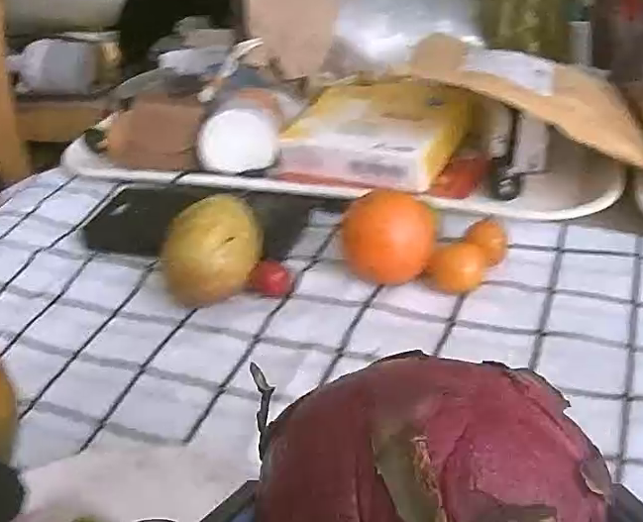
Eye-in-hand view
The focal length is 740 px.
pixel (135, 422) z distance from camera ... 13 inches
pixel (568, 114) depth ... 17 inches
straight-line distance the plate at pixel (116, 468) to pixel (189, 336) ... 5 inches
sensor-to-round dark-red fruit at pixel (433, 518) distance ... 4 inches
